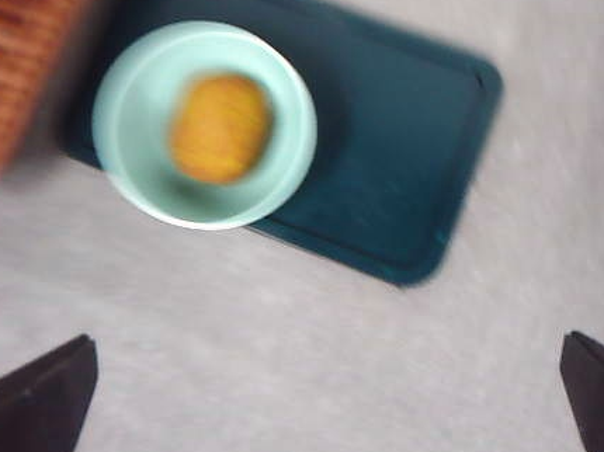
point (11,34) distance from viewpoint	43 centimeters
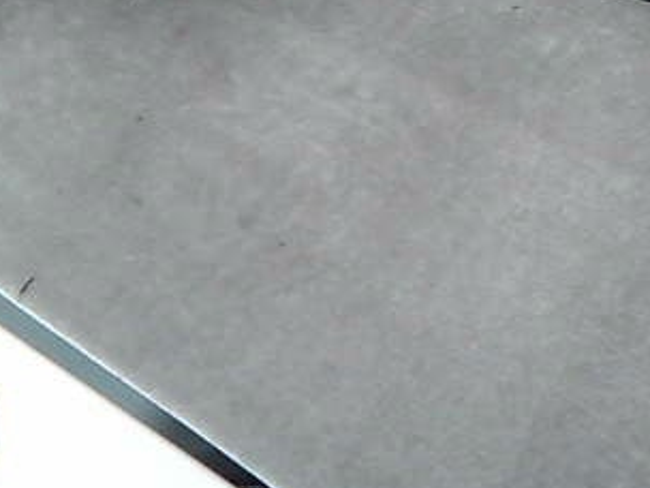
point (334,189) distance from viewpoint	41 centimeters
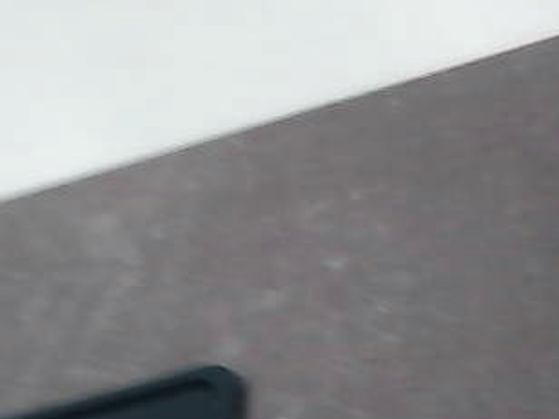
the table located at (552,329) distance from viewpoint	37 centimeters
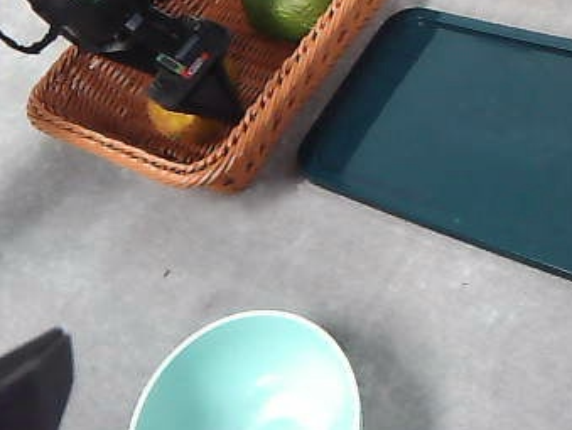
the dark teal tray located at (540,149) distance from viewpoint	46 centimeters
